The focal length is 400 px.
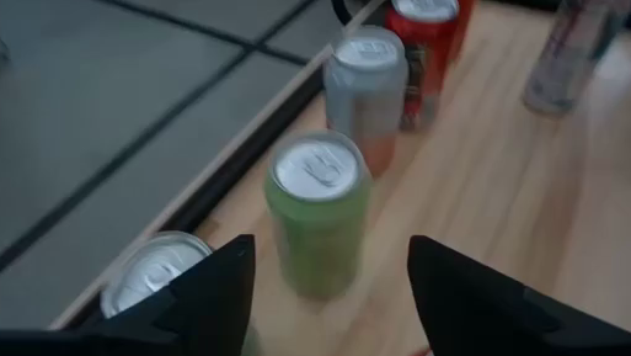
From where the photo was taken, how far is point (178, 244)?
197 mm

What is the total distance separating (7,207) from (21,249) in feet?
0.732

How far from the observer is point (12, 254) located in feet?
4.225

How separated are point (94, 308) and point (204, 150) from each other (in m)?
1.324

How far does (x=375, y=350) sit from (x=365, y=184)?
12.7 centimetres

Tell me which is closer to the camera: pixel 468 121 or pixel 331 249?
pixel 331 249

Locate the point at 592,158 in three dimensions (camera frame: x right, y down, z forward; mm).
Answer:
(263, -19, 387)

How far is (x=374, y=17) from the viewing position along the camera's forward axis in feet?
1.784

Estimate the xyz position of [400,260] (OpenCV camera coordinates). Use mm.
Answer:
(68, 67, 324)

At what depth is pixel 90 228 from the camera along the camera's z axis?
53.02 inches

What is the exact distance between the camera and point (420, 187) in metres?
0.371

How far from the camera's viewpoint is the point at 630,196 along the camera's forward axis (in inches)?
14.07

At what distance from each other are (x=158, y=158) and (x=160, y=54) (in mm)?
745

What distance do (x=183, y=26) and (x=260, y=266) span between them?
85.88 inches

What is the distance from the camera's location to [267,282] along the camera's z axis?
1.031 feet

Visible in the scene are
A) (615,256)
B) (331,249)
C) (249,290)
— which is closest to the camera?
(249,290)

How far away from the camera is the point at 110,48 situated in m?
2.074

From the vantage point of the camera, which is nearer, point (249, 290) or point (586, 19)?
point (249, 290)

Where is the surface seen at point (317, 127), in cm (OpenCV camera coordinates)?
(0.2, -5.3, 42.6)

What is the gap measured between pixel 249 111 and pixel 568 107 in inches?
55.84

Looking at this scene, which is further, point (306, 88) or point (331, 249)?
point (306, 88)

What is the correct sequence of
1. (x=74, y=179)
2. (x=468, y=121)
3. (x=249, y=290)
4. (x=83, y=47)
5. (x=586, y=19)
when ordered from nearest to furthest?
(x=249, y=290) < (x=586, y=19) < (x=468, y=121) < (x=74, y=179) < (x=83, y=47)

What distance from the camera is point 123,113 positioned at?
1.729 meters
